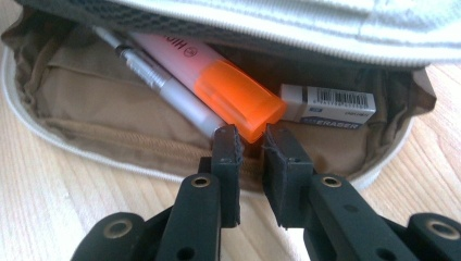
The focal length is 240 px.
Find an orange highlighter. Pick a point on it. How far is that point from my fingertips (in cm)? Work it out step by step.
Where the fingertips would meet: pixel (248, 143), depth: about 11.2 cm
Orange highlighter: pixel (248, 107), depth: about 9.2 cm
Forward = object depth - fingertip depth = 9.2 - 11.2 = -2.0 cm
Right of the fingertips: about -0.2 cm
Down from the fingertips: about -1.5 cm
Straight-line distance = sqrt(forward^2 + right^2 + down^2) = sqrt((-2.0)^2 + (-0.2)^2 + (-1.5)^2) = 2.5 cm
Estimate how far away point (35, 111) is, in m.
0.131
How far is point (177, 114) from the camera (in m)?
0.131
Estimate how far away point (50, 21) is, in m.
0.150
